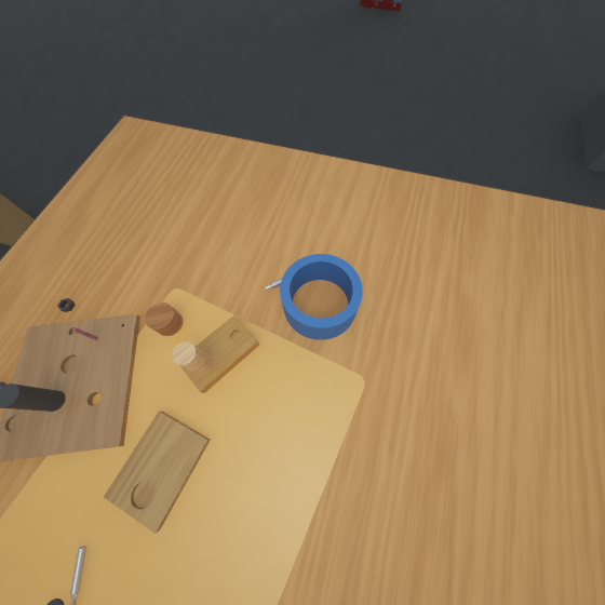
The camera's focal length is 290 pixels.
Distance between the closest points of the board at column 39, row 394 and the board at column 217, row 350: 2.4 in
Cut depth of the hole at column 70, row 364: 0.2 in
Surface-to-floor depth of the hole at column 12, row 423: 0.2 in
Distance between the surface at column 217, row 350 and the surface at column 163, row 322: 3.0 in
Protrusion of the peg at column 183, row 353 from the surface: 2.2 in
